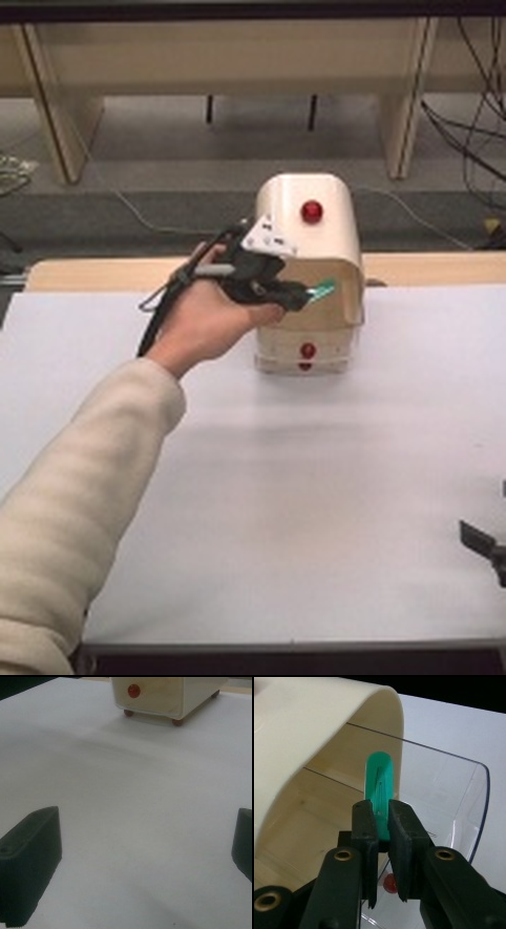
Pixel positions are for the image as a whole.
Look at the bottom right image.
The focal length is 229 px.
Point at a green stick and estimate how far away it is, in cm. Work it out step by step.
Location: (380, 782)
Endpoints: (365, 796), (393, 796)
Size in pixels = 393 − 365 = 28 px
Physical size ≈ 1.4 cm
Depth = focal length × physical size / size in pixels = 229 × 1.4 / 28 = 11.4 cm
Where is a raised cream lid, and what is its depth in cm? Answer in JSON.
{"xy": [270, 770], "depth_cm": 7.7}
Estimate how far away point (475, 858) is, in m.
0.27
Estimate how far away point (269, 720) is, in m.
0.09
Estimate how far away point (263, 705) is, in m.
0.10
